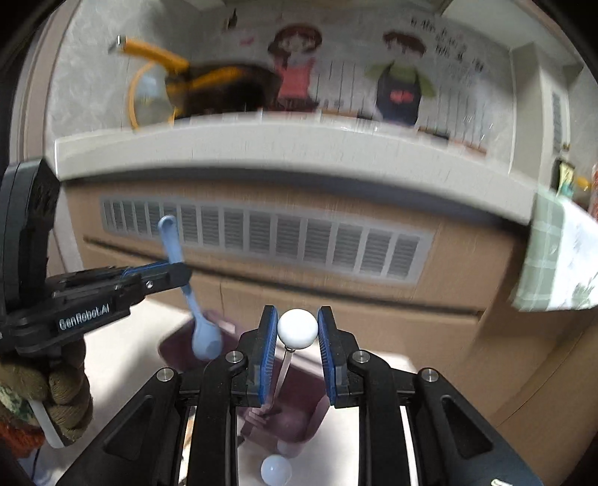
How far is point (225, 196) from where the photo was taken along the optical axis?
0.293 m

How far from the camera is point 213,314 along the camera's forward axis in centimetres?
26.8

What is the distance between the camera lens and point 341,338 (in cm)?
9.0

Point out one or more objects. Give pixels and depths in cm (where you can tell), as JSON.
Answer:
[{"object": "white ball-ended metal spoon", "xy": [297, 329], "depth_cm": 10.5}, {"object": "glossy purple plastic caddy", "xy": [292, 408], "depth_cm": 25.1}, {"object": "white ball", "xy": [276, 470]}]

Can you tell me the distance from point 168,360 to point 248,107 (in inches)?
21.37

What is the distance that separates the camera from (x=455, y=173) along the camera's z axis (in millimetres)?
200

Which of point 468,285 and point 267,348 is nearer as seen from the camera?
point 267,348

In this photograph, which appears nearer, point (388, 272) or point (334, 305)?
point (388, 272)

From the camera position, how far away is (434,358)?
34.4 cm

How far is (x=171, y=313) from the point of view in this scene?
1.290ft

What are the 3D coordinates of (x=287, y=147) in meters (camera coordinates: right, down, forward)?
(-0.011, -0.114, 0.229)

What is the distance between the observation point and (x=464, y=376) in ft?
1.165

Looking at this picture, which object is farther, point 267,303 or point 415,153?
point 267,303

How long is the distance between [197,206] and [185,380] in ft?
0.945

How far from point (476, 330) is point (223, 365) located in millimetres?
425

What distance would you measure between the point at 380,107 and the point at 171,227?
78.3 centimetres

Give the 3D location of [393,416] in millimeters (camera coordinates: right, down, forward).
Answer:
(26, 44, 47)

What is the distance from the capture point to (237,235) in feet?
1.034
